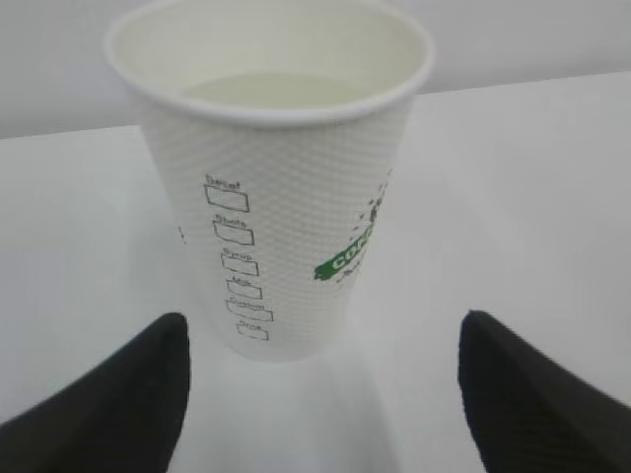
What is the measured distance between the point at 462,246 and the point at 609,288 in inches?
2.57

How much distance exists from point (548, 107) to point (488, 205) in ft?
0.450

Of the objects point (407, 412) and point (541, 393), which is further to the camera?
point (407, 412)

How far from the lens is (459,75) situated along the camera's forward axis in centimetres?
39.0

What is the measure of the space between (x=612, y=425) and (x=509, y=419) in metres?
0.019

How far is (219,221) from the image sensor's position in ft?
0.426

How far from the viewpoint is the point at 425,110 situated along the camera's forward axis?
347 millimetres

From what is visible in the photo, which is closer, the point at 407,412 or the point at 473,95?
the point at 407,412

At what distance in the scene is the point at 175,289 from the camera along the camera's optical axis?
213 millimetres

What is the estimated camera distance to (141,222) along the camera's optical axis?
0.246m

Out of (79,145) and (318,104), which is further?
(79,145)

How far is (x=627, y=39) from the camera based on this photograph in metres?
0.412

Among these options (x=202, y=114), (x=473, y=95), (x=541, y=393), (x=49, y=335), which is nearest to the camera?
(x=541, y=393)

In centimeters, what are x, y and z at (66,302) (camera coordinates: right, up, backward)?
(-10.5, -3.4, -20.5)

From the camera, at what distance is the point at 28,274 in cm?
21.7

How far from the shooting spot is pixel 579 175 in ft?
0.945

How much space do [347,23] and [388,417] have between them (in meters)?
0.134

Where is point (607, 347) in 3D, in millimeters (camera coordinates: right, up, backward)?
(117, -51, -196)

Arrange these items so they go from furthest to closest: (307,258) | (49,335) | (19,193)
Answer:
(19,193) → (49,335) → (307,258)

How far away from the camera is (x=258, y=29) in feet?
0.539

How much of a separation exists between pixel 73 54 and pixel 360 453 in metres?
0.279

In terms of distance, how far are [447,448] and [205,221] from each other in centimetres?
11.1

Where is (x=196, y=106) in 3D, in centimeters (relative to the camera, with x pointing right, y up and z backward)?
(-2.5, 2.4, -10.2)
